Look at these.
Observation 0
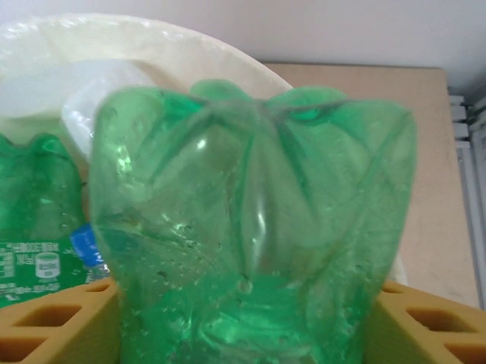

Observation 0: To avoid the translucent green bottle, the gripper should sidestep right.
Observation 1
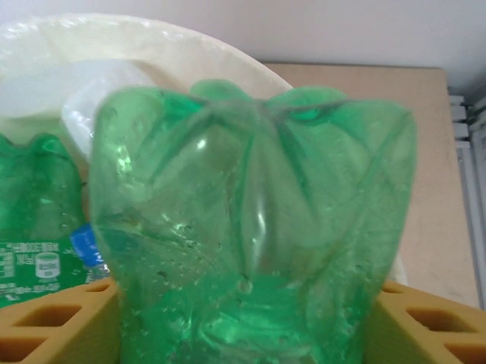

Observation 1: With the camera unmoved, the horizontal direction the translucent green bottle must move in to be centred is right.
